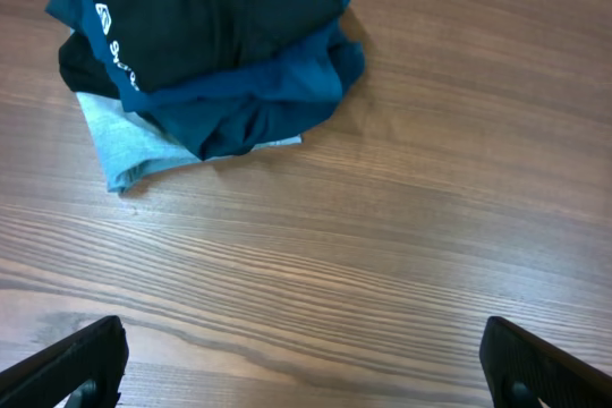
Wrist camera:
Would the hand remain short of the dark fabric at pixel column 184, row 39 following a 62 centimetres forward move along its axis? No
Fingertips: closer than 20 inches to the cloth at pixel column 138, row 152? Yes
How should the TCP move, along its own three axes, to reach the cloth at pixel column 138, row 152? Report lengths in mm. Left: 182 millimetres, down: 52 millimetres and forward: 311 millimetres
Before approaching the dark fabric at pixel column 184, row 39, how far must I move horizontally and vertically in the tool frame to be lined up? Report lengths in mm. Left: 102 millimetres and up: 62 millimetres
